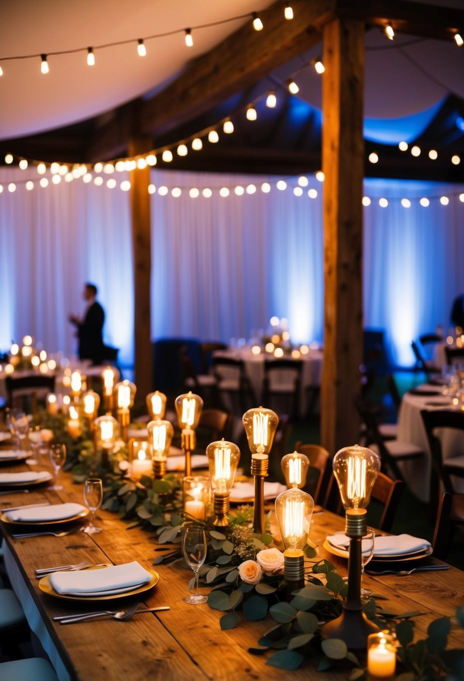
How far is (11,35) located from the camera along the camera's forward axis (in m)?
4.53

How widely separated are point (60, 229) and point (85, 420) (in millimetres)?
8544

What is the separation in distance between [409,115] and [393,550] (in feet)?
19.2

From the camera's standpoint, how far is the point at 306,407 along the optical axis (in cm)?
862

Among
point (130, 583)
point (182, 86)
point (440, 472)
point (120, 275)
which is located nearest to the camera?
point (130, 583)

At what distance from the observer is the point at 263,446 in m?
2.00

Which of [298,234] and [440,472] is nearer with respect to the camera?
[440,472]

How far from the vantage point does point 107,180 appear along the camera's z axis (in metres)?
11.8

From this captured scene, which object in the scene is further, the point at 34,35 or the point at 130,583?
the point at 34,35

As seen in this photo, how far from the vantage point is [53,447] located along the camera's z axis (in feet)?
8.96

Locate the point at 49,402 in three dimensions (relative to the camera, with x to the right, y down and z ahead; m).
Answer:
(-0.99, 0.33, 4.07)

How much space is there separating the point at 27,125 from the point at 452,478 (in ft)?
16.5

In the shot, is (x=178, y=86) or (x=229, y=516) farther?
(x=178, y=86)

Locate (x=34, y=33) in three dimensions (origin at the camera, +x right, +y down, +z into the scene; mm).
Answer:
(-1206, -1875, 4605)

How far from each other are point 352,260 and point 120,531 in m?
2.88

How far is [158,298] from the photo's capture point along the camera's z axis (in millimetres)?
12125

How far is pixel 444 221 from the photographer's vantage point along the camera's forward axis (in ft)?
46.1

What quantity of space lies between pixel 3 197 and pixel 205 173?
3248 millimetres

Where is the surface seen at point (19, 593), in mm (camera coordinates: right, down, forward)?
(-632, 751, 2236)

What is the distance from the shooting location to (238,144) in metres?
11.9

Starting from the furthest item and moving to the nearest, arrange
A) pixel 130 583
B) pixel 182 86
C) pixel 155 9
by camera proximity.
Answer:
pixel 182 86, pixel 155 9, pixel 130 583

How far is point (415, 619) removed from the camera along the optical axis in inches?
64.7

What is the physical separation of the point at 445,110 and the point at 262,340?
4477 millimetres
